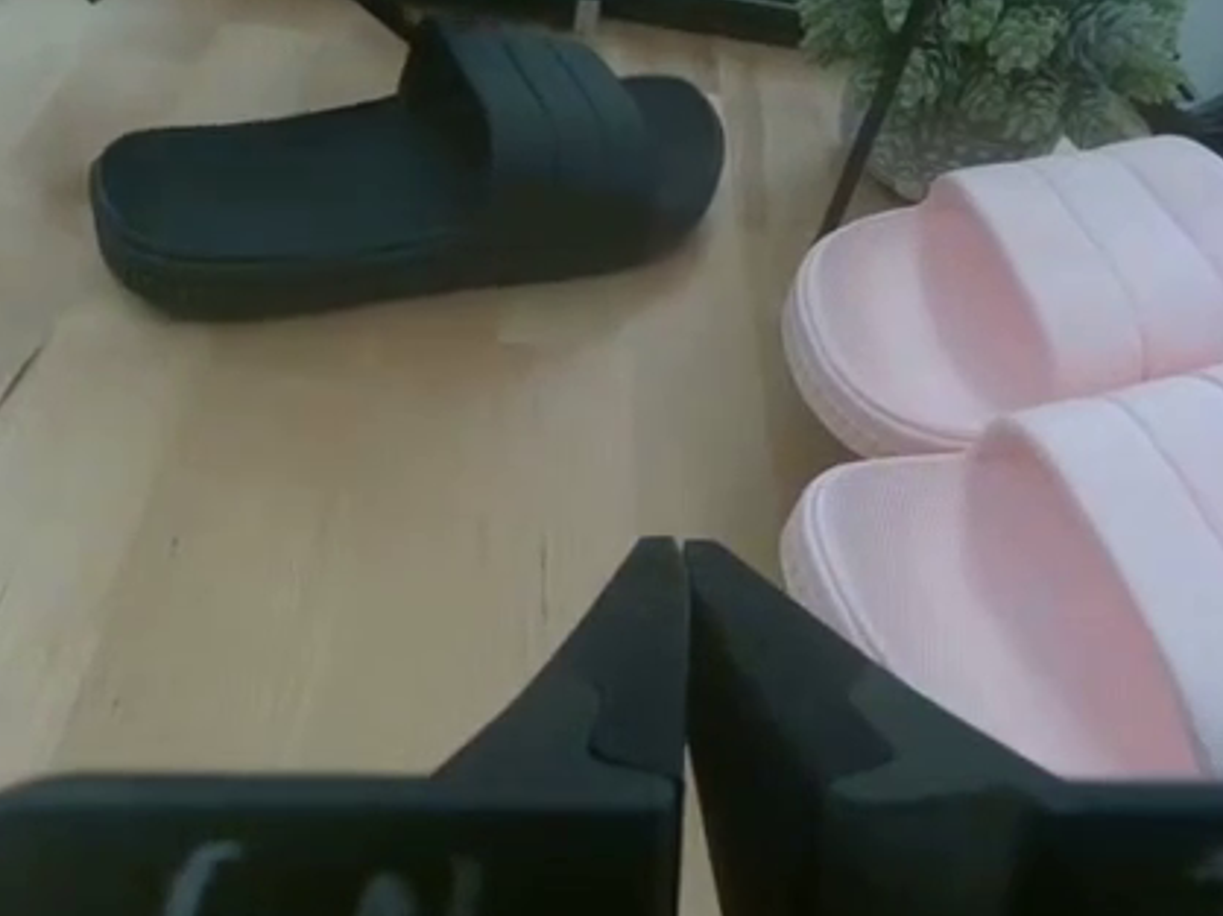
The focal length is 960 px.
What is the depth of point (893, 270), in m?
0.271
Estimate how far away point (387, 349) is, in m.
0.323
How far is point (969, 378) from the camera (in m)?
0.247
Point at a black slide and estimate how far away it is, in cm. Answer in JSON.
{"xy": [522, 174], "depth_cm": 31.8}
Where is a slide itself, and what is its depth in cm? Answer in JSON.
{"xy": [1089, 273], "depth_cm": 23.8}
